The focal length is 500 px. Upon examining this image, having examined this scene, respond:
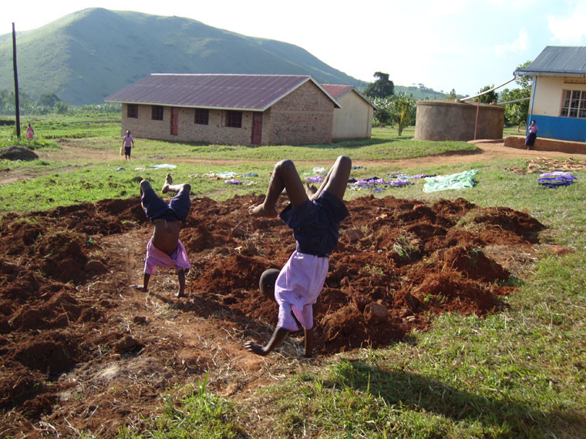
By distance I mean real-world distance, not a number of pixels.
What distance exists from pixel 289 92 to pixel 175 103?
23.4 ft

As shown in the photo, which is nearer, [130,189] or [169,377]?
[169,377]

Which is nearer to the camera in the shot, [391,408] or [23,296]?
[391,408]

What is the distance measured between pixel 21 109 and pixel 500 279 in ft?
245

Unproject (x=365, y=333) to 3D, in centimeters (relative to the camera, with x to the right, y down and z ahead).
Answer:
(63, 100, 436)

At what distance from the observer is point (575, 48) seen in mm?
20641

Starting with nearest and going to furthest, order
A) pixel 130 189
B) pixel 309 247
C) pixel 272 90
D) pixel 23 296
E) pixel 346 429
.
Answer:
1. pixel 346 429
2. pixel 309 247
3. pixel 23 296
4. pixel 130 189
5. pixel 272 90

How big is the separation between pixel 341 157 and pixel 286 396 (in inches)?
70.4

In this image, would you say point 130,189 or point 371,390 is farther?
point 130,189

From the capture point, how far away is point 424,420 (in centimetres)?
302

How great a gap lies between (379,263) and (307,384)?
104 inches

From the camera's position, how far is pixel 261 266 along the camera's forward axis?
5.85 meters

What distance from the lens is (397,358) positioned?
12.7 feet

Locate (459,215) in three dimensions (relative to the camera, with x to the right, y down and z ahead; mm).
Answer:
(2547, -65, 7629)

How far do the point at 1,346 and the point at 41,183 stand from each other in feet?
31.5

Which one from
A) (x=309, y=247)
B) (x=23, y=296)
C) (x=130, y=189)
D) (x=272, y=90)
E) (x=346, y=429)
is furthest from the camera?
(x=272, y=90)

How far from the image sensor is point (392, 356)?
3934 mm

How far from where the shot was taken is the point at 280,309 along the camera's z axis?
373 centimetres

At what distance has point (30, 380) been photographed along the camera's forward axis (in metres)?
3.61

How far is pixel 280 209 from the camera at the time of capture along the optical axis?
9.96 meters

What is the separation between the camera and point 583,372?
345 cm

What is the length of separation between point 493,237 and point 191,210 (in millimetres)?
5132

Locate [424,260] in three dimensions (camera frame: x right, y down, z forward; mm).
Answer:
(1573, 493, 5953)
